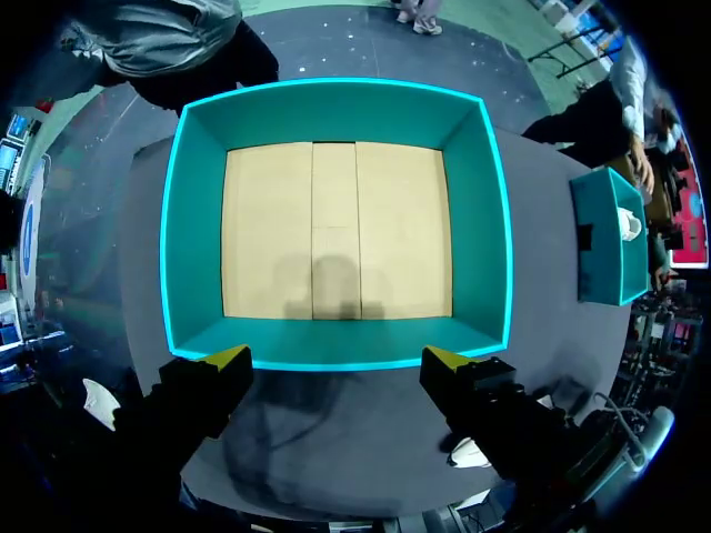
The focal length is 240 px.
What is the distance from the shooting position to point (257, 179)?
324 mm

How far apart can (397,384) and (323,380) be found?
119 millimetres

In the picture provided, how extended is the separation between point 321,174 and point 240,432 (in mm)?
486

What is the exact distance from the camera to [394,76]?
1000mm

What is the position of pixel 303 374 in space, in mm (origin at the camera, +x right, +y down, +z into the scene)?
(-68, 171, 337)

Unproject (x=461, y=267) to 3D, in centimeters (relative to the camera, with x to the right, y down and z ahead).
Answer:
(16.3, 0.2, 30.9)

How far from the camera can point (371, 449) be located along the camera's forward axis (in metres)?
0.344

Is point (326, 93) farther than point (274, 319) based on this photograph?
No

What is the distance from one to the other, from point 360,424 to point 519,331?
0.343 meters

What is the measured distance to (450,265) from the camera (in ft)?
1.109

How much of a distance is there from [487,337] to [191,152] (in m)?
0.425

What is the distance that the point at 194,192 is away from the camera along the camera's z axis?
0.804 ft

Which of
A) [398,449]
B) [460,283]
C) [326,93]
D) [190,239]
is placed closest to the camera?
[326,93]

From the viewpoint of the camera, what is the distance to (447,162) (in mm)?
325

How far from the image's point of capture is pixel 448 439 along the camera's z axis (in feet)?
1.147

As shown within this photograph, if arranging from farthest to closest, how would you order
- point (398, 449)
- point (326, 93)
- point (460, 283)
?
point (398, 449)
point (460, 283)
point (326, 93)

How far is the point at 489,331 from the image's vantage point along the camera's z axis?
0.770ft

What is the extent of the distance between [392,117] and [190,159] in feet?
0.872

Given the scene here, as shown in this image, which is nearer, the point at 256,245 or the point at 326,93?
the point at 326,93

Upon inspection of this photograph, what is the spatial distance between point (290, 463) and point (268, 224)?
18.06 inches

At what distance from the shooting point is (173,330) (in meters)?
0.196

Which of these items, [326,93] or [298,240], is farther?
[298,240]

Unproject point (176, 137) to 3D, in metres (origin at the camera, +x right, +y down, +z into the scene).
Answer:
(-0.200, -0.150, 0.189)
